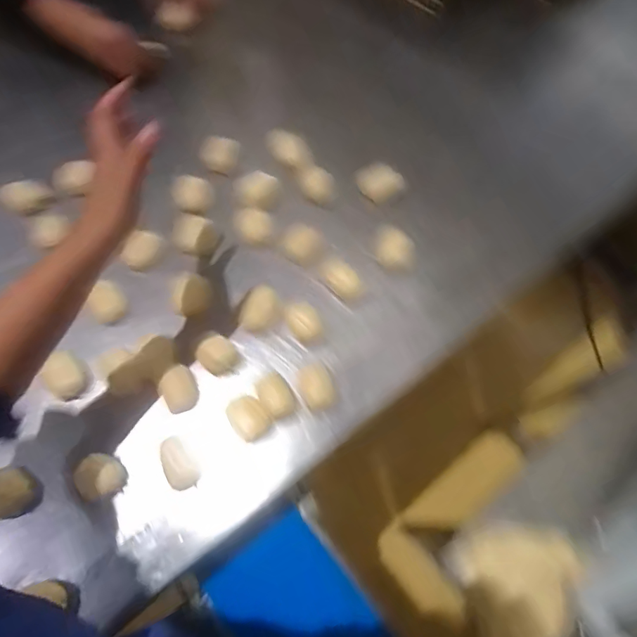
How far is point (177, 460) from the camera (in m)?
0.527
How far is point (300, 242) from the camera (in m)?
0.647
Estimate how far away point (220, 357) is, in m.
0.581
